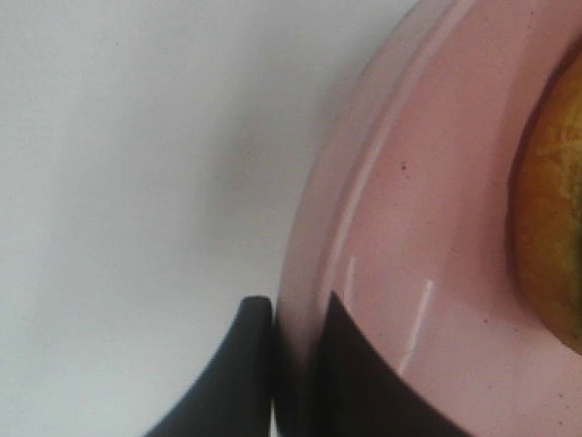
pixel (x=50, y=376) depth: 7.9 in
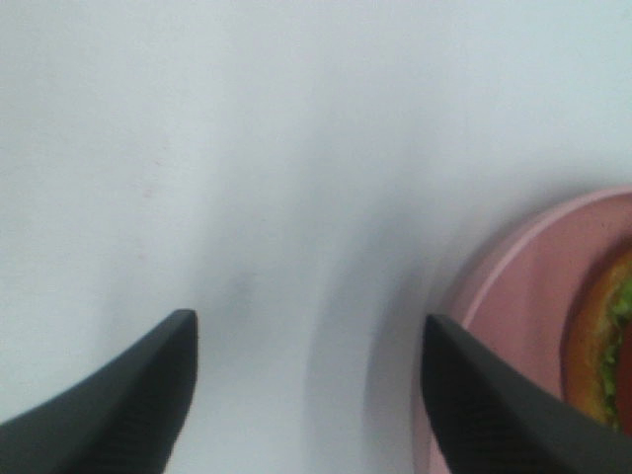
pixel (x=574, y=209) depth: 7.6 in
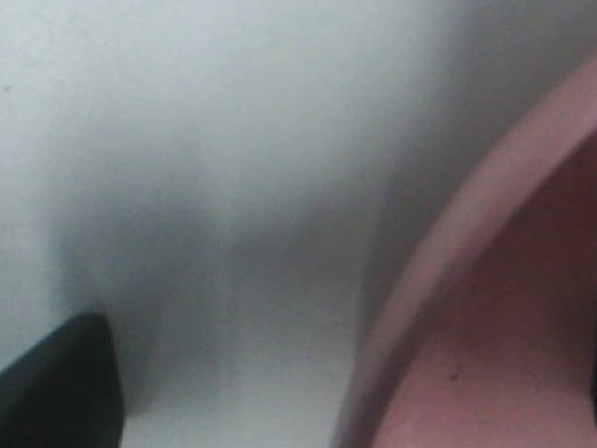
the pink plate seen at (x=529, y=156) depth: 4.2 in
